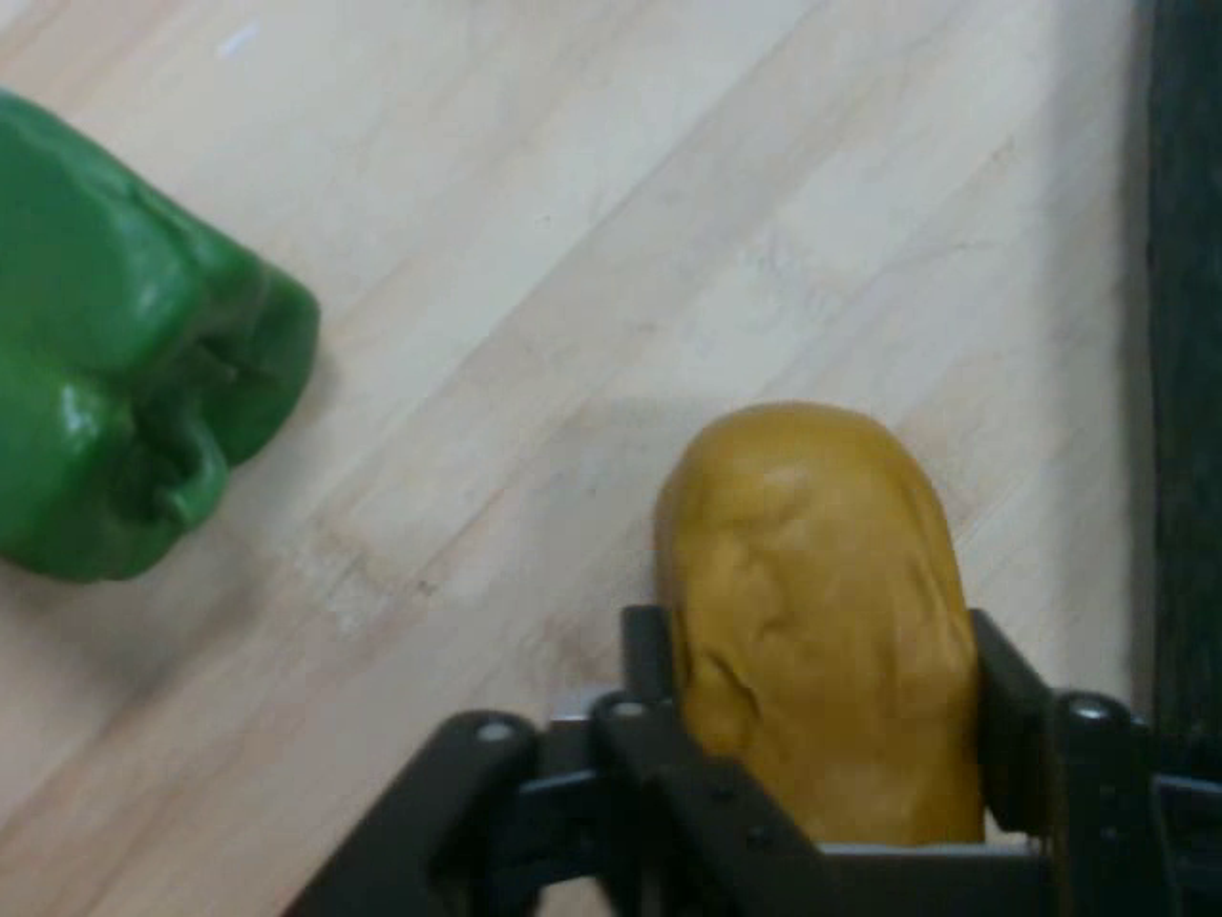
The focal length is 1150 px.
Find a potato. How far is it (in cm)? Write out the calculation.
Position in the image: (812, 572)
Opposite edges: (672, 633), (968, 618)
Size in the image = sqrt((968 - 672)**2 + (633 - 618)**2) = 296 px
Actual size ~ 4.2 cm
Distance = focal length * actual size / size in the image = 1150 * 4.2 / 296 = 16.3 cm
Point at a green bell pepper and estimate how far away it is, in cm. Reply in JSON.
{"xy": [115, 421], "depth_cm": 17.8}
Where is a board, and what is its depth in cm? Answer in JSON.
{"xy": [571, 230], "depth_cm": 24.2}
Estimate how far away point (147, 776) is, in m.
0.230
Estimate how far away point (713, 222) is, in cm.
24.2
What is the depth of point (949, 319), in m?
0.239
